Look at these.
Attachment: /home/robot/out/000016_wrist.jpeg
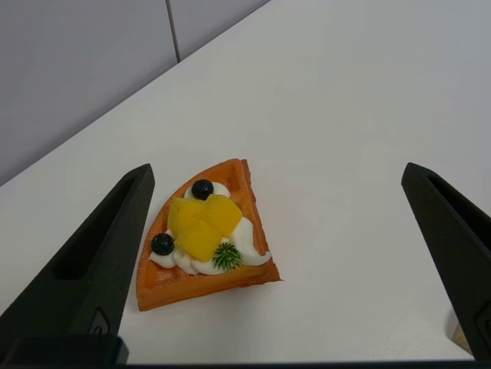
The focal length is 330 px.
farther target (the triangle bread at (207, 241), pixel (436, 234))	triangle bread at (207, 241)
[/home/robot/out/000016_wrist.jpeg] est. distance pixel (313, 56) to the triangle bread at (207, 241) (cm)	24.1
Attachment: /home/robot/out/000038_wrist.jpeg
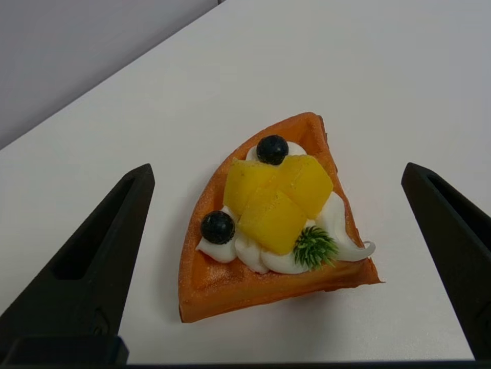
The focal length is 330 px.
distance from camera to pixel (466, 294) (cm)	8.1
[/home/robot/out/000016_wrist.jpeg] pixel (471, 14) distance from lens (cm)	37.4
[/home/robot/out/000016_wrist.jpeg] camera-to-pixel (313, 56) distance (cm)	33.7
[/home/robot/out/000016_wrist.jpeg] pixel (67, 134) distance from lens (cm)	28.6
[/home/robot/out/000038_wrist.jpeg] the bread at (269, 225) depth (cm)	12.1
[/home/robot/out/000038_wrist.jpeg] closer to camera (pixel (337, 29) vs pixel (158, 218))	pixel (158, 218)
